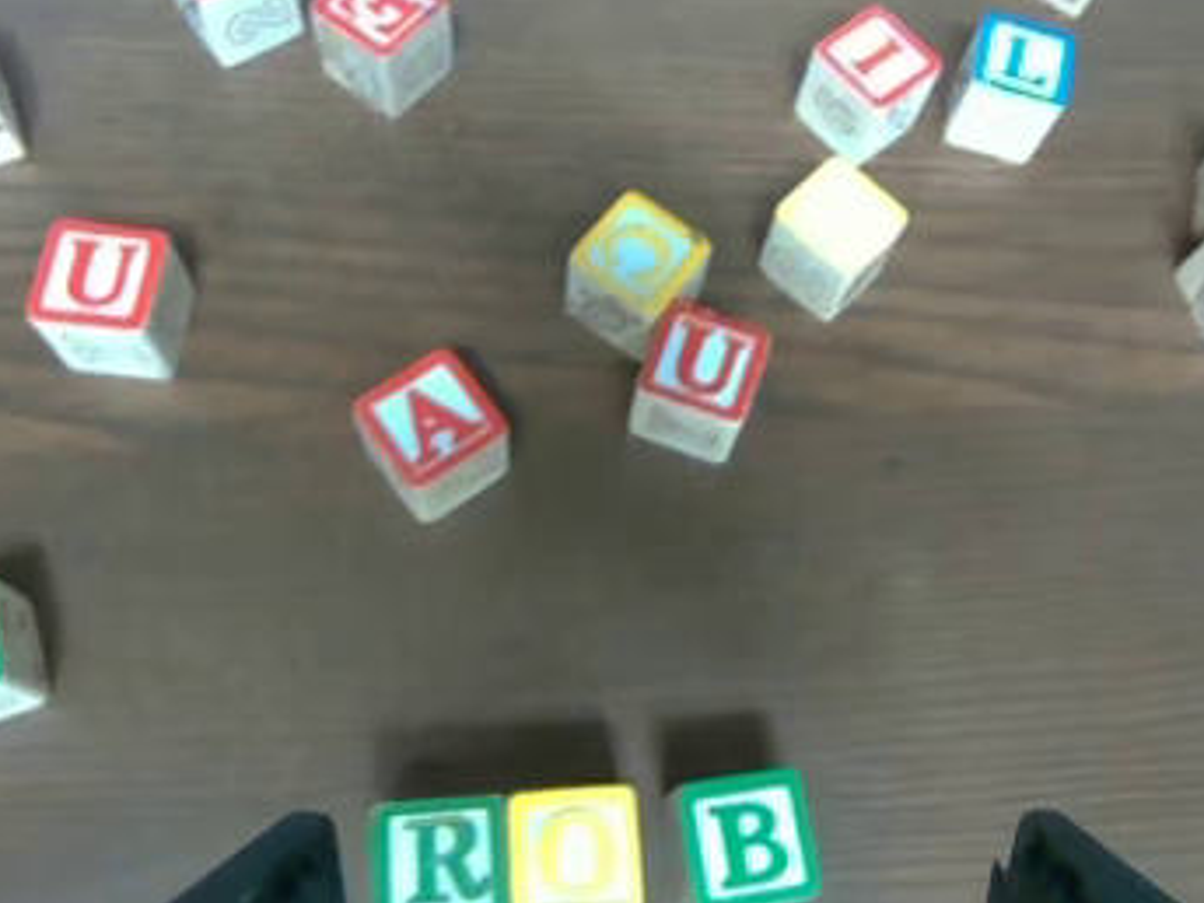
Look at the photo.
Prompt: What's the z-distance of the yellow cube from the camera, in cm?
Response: 31.4 cm.

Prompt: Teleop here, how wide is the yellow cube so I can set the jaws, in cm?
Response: 3.1 cm.

